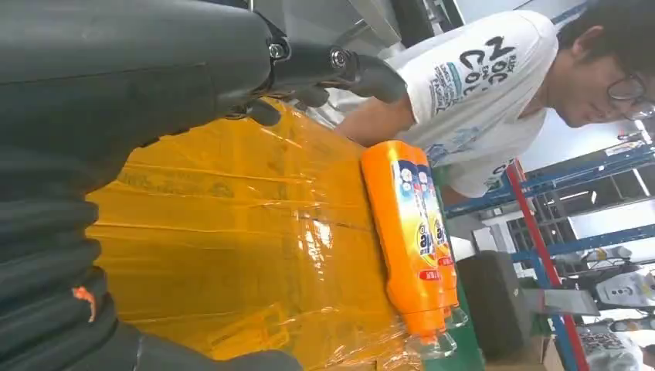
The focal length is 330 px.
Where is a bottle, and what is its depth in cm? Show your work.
Position in the image: (415, 289)
Endpoints: (385, 256), (433, 245)
Apparent size = sqrt((433 - 385)^2 + (256 - 245)^2) = 49 px
Physical size ≈ 6.9 cm
Distance from the camera = focal length * physical size / apparent size = 330 * 6.9 / 49 = 46.5 cm
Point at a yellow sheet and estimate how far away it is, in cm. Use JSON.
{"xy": [242, 262], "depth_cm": 27.3}
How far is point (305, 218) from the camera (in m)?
0.364
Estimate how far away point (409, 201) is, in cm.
46.8
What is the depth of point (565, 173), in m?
2.166
